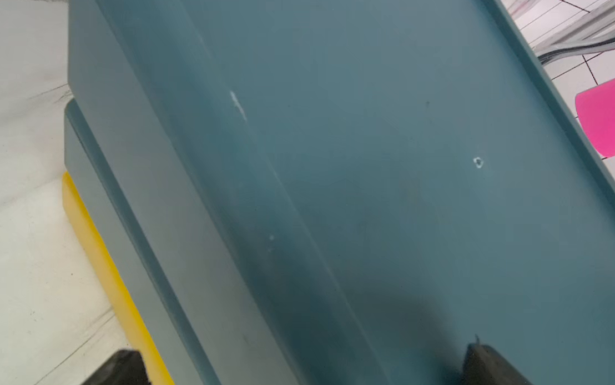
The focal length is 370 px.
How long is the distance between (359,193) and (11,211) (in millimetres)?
240

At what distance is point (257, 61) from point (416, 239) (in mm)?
65

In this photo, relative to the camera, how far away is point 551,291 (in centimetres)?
14.2

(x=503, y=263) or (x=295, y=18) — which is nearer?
(x=295, y=18)

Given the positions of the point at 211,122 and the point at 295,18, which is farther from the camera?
the point at 295,18

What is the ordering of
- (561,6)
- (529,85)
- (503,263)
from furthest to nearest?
(561,6), (529,85), (503,263)

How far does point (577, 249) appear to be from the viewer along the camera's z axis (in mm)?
162

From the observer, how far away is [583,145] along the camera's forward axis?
0.19 m

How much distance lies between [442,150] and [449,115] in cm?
1.7

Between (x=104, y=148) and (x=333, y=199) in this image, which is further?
(x=104, y=148)

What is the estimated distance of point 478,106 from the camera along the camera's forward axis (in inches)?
6.02

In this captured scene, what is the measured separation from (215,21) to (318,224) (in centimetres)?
5.6

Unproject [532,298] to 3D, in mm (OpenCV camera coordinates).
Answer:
(75, 32, 134)

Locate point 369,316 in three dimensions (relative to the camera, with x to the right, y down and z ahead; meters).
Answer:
(0.015, 0.028, 0.096)

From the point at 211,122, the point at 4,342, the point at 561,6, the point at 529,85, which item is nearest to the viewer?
the point at 211,122

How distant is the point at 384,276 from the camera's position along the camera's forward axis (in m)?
0.10

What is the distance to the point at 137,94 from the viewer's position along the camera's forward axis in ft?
0.29

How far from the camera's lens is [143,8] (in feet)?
0.26

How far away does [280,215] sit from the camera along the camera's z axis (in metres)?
0.08

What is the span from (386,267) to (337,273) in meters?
0.02

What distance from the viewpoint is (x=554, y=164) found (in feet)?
0.56

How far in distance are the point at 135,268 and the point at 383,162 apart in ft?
0.36

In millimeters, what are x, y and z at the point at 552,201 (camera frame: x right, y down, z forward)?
(101, 2, 162)
